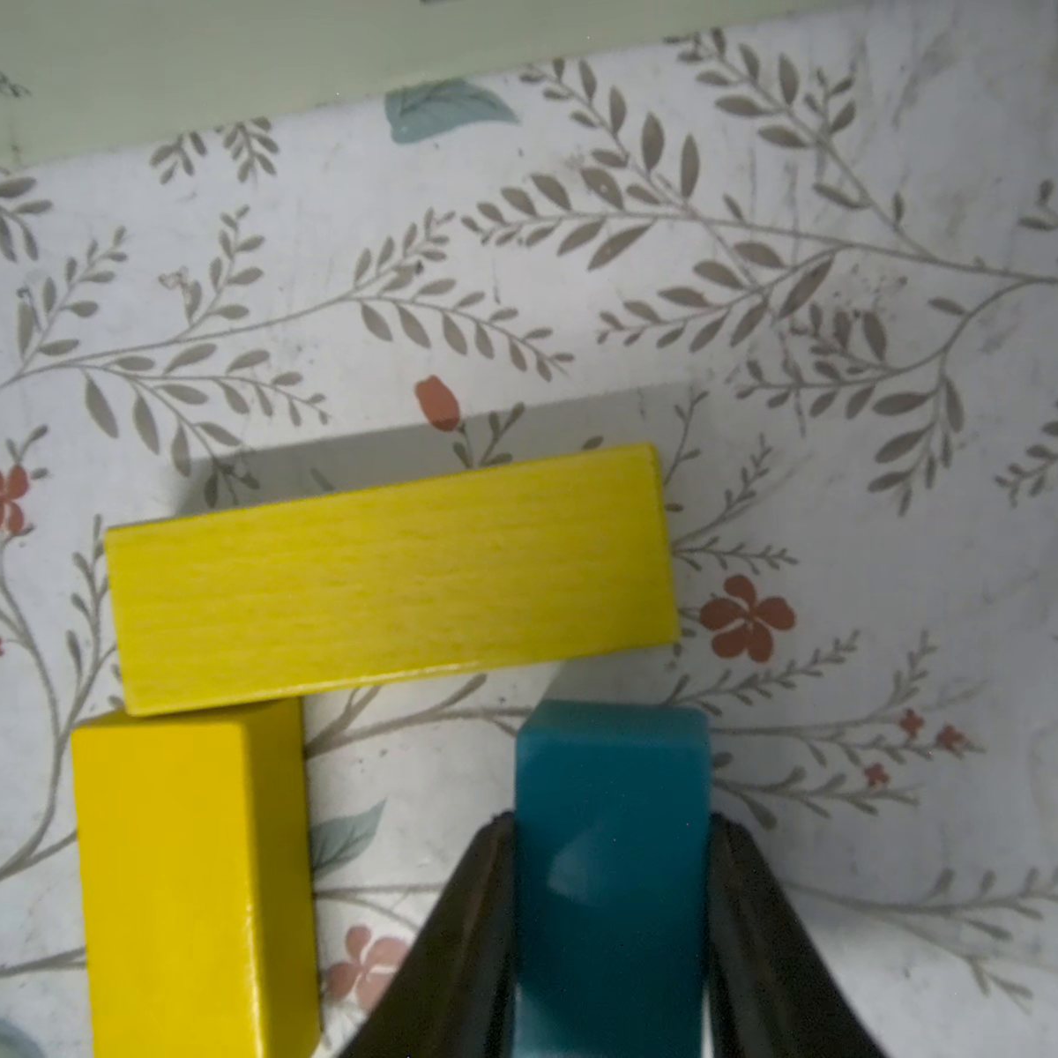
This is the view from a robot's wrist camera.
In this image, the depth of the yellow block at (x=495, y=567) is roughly 9.0 cm.
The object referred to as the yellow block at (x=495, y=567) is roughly 8.9 cm long.
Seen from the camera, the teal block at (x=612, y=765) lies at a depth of 8.2 cm.
